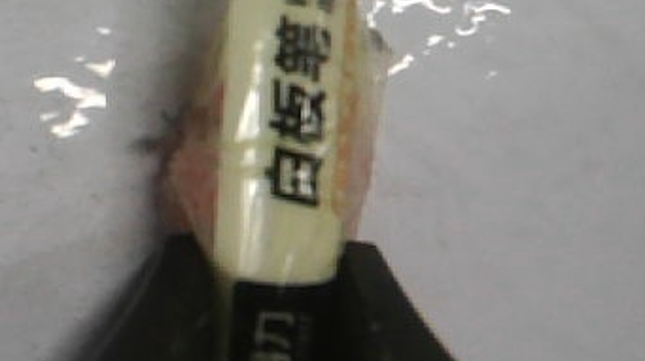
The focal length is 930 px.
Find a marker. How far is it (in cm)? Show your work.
Position in the image: (294, 19)
Opposite edges: (224, 78), (348, 87)
Size in pixels = sqrt((348 - 224)**2 + (87 - 78)**2) = 124 px
Physical size ~ 1.3 cm
Distance = focal length * physical size / size in pixels = 930 * 1.3 / 124 = 9.8 cm
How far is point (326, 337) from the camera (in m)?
0.098
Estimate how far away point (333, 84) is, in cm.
9.7
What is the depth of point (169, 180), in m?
0.117
